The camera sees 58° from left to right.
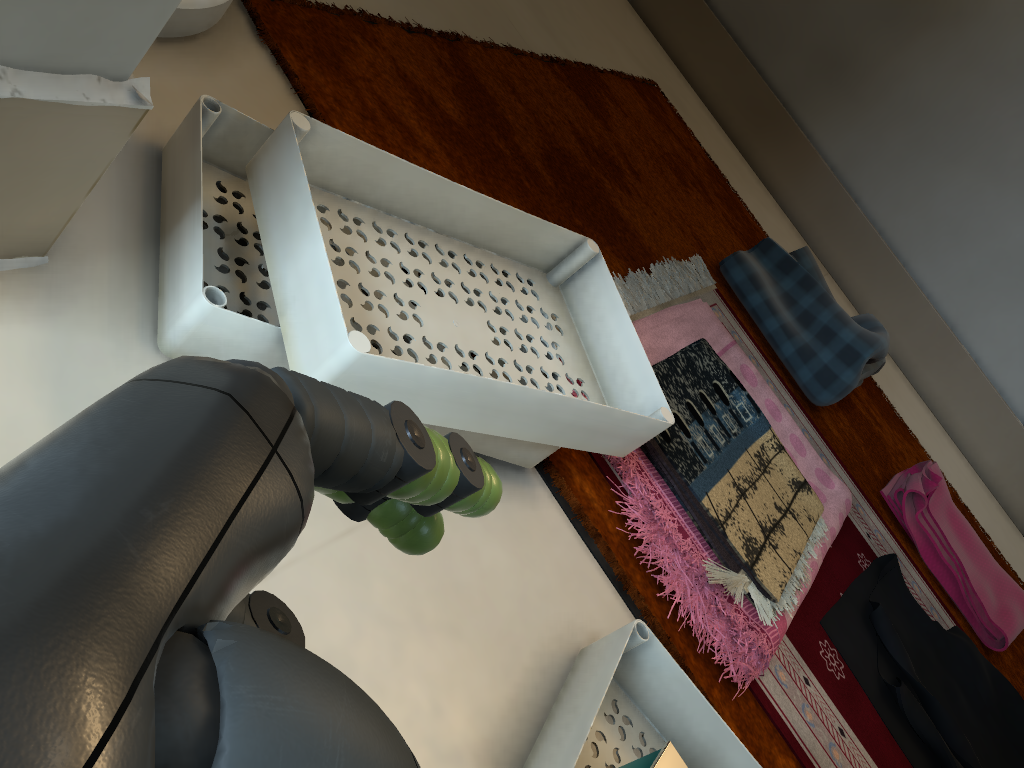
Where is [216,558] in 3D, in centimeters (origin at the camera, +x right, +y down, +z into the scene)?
(-3.3, 2.0, 10.5)

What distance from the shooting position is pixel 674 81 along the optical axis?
2202mm

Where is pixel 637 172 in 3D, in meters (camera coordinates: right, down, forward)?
(0.211, -0.356, 1.565)

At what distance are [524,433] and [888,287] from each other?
67.15 inches

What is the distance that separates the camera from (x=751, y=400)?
119.3cm

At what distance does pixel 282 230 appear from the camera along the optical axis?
0.638 meters

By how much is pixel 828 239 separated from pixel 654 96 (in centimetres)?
59.2

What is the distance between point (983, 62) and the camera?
2007mm

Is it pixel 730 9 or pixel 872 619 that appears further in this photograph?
pixel 730 9

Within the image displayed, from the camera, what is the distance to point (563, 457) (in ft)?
2.922

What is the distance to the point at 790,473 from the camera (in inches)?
46.24

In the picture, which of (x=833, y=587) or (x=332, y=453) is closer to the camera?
(x=332, y=453)

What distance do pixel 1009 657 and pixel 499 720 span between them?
1.236 m

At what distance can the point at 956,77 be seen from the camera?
2037 mm

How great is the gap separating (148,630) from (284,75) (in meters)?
0.927

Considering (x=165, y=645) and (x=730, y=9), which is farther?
(x=730, y=9)

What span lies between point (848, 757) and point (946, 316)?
1.461m

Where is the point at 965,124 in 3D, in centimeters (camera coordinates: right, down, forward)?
(99.9, -57.2, 204.7)

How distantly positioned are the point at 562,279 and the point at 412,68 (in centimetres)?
40.1

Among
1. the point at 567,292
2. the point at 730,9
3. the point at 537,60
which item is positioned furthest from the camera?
the point at 730,9

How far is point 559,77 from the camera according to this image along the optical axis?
1551mm

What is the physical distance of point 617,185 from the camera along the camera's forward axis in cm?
145.5

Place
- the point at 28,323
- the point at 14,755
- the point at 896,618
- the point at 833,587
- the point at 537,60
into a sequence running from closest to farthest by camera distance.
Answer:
the point at 14,755 → the point at 28,323 → the point at 833,587 → the point at 896,618 → the point at 537,60
